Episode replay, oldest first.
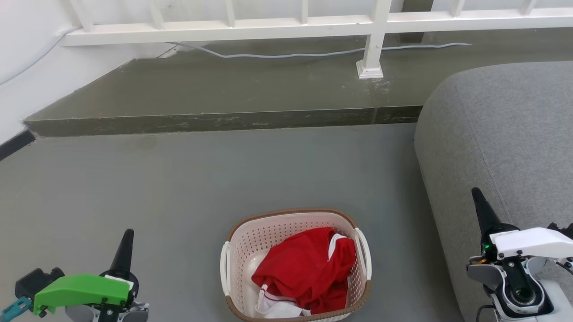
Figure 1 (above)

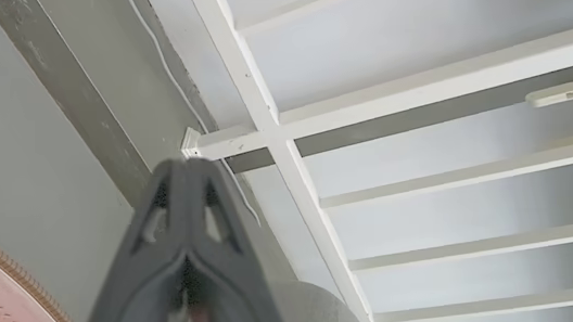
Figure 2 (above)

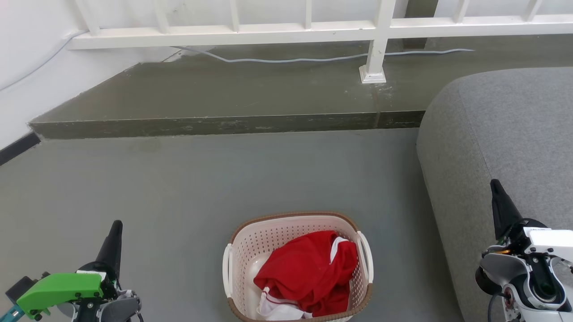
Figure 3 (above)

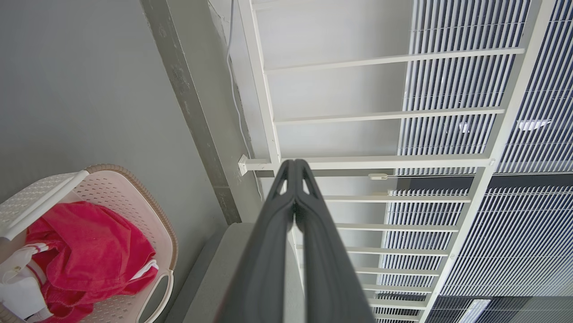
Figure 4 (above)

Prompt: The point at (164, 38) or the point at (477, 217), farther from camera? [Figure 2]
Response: It would be the point at (477, 217).

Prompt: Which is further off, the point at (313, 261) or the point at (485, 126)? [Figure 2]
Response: That's the point at (313, 261).

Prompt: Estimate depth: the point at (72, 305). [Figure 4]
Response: Looks like 12.1 inches.

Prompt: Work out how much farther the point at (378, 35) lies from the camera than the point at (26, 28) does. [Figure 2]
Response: Approximately 15.6 inches.

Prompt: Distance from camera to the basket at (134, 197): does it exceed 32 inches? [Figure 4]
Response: nope

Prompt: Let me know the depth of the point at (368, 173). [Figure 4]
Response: About 41.3 inches from the camera.

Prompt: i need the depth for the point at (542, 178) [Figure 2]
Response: 43.8 inches or so.

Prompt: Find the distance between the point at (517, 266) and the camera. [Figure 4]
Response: About 44.2 inches from the camera.

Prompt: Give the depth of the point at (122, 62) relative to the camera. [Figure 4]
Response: Somewhere near 20.0 inches.

